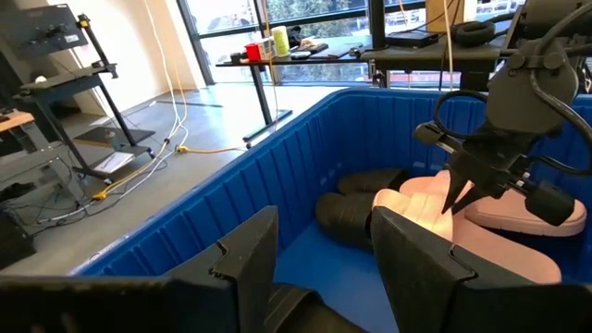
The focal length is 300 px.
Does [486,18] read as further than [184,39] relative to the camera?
No

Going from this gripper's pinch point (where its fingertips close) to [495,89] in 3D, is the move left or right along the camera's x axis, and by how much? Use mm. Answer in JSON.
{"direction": "right", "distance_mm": 170}

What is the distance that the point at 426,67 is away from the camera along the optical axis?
976 mm

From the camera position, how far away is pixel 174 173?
2771mm

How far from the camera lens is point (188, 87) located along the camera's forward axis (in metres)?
5.090

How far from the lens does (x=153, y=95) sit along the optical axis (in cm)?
497.1

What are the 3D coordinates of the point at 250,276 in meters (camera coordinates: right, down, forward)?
(-0.011, 0.023, 0.066)

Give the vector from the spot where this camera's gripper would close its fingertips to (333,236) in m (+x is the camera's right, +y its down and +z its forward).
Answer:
(0.048, 0.094, 0.397)

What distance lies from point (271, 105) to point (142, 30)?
275.9 cm

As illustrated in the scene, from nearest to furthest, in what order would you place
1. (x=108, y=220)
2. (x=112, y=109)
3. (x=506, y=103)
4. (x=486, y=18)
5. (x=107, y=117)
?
(x=506, y=103)
(x=486, y=18)
(x=108, y=220)
(x=112, y=109)
(x=107, y=117)

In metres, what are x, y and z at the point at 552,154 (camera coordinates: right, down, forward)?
(0.358, -0.022, 0.417)

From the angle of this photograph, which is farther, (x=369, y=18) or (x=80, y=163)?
(x=80, y=163)

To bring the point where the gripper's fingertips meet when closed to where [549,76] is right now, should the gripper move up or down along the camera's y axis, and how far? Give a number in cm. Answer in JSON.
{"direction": "up", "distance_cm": 9.8}

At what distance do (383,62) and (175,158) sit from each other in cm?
253.6

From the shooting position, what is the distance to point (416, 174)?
0.565 metres

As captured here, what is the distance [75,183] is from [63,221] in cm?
32.9

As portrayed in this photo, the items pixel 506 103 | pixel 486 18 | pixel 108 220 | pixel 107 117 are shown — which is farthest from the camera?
pixel 107 117

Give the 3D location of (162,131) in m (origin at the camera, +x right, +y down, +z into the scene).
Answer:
(-1.712, -0.473, 3.737)

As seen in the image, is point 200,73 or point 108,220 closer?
point 108,220

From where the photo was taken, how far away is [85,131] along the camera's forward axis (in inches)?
165.06

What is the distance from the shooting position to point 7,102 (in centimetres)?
236.4

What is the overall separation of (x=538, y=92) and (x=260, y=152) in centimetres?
32.1

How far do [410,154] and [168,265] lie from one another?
43.8 cm

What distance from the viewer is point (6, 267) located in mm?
2012

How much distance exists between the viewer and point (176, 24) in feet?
14.993

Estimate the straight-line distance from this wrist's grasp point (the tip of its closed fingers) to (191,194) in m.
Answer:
0.294

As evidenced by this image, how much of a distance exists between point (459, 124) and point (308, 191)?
0.895 feet
